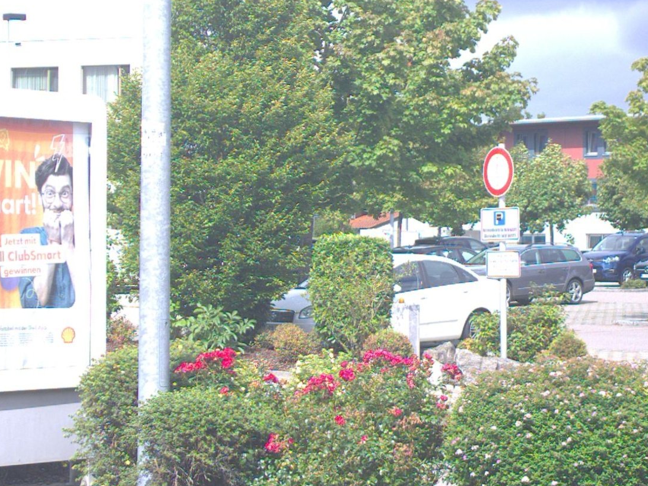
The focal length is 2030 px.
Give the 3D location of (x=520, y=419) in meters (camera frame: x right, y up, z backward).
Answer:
(1.00, -0.90, -10.39)

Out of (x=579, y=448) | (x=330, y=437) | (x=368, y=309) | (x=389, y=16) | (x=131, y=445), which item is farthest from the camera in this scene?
(x=389, y=16)

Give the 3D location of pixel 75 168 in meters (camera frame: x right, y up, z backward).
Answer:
(-1.67, 0.50, -13.69)

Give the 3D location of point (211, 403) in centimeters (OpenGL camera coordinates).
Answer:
(-64, -91, -1159)

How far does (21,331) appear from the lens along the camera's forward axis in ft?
43.8

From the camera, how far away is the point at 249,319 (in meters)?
26.7

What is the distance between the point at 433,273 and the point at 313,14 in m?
4.61

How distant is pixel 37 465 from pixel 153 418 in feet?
4.12

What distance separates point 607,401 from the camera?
33.8 feet

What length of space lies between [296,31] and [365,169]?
13.6 ft

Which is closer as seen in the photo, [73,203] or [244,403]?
[244,403]

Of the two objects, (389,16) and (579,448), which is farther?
(389,16)

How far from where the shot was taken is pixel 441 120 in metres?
31.1

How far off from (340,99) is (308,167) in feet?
3.84

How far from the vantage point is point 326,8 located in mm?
27597

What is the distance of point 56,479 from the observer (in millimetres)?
14538

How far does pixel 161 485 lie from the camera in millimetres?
12084

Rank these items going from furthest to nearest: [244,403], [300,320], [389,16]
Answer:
[389,16] > [300,320] > [244,403]

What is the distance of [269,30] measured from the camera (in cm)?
2696

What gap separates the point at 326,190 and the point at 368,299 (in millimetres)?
2475

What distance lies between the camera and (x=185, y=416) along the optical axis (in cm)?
1153

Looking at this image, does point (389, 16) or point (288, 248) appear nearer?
point (288, 248)

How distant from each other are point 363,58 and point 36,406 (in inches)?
639
